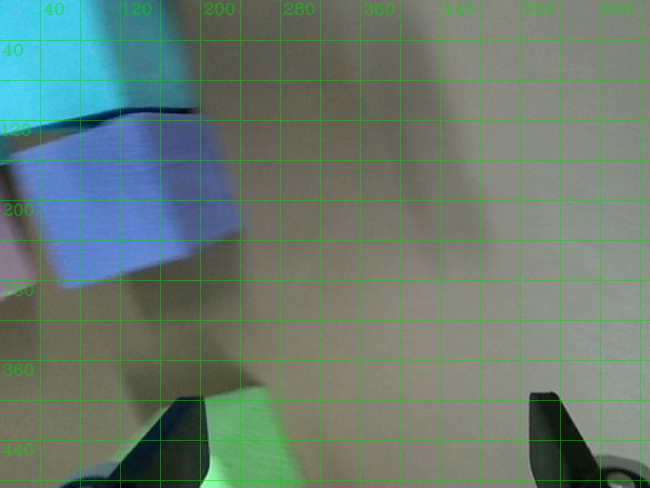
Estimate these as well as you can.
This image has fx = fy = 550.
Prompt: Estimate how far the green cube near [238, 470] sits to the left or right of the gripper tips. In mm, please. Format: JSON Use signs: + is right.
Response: {"right_mm": -65}

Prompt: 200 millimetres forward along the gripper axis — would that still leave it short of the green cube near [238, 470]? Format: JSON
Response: {"estimate": false}

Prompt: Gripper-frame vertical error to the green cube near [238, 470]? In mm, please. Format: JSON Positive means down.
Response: {"down_mm": 73}

